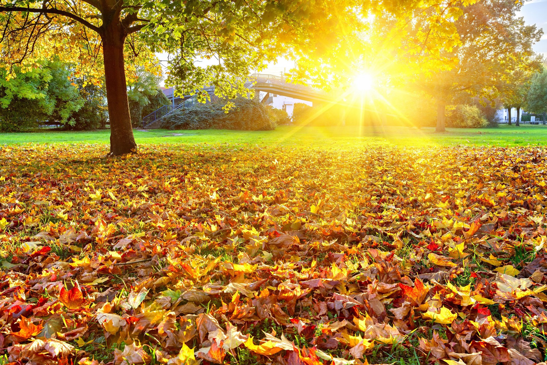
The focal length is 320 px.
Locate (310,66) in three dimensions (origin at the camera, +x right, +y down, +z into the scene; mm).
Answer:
(1121, -3505, 9641)

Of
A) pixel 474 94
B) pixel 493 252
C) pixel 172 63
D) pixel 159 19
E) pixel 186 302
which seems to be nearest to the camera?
pixel 186 302

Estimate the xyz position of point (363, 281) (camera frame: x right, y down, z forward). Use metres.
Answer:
(0.62, 0.67, 2.16)

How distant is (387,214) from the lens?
354 cm

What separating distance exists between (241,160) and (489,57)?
2670 centimetres

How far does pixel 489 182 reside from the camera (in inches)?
198

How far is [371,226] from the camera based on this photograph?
3.13m

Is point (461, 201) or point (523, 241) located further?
point (461, 201)

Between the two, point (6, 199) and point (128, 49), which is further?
point (128, 49)

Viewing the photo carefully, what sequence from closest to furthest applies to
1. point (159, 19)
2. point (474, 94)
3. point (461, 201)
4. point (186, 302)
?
1. point (186, 302)
2. point (461, 201)
3. point (159, 19)
4. point (474, 94)

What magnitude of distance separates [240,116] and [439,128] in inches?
705

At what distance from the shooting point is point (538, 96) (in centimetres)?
5025

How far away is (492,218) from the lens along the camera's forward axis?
3.14 metres

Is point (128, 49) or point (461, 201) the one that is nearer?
point (461, 201)

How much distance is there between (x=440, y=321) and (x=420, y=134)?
2538 centimetres

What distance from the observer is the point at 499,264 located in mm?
2342

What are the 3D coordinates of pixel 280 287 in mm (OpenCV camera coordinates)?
(44, 663, 2014)

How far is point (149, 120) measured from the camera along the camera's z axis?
1371 inches

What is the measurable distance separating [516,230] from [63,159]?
9933 millimetres

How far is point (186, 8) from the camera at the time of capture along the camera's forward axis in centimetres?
479

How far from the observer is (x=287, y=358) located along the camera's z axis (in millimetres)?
1505

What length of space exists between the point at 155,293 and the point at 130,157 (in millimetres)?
7697

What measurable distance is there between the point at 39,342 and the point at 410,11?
772cm
